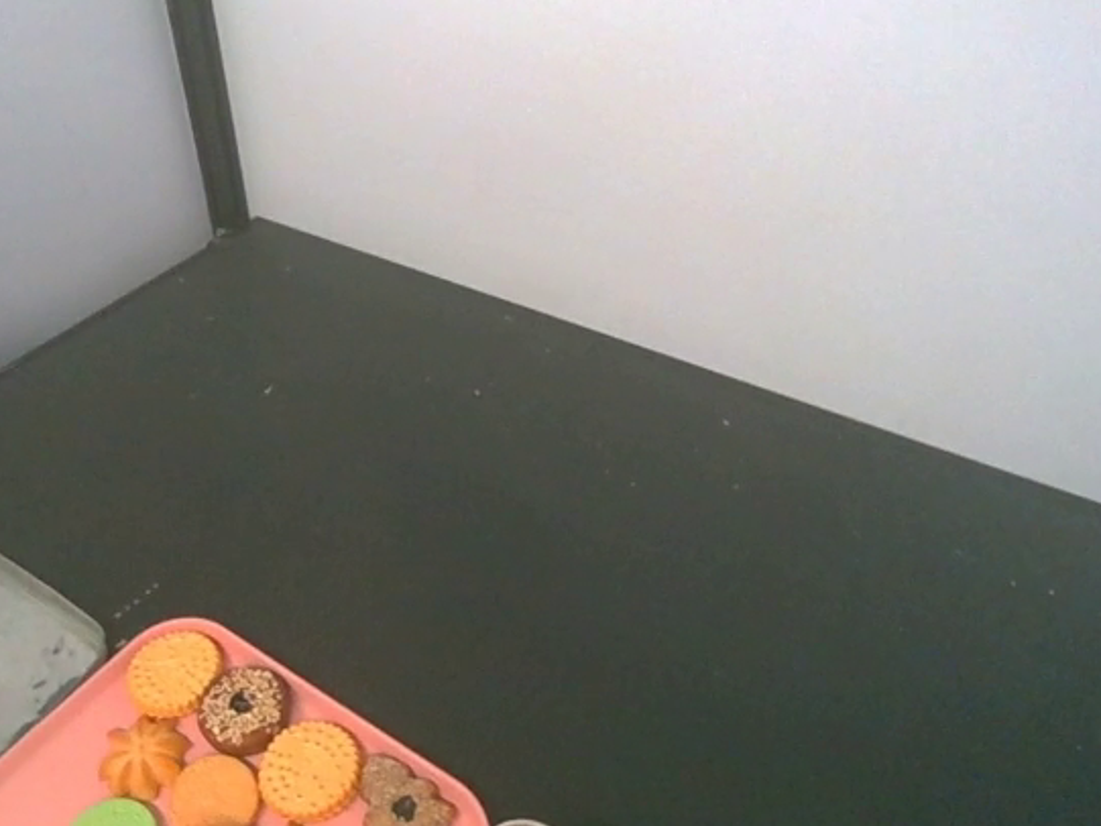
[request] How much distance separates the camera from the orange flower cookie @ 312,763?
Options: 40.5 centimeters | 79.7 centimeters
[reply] 40.5 centimeters
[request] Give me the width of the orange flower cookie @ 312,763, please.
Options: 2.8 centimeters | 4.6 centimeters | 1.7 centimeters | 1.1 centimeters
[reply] 4.6 centimeters
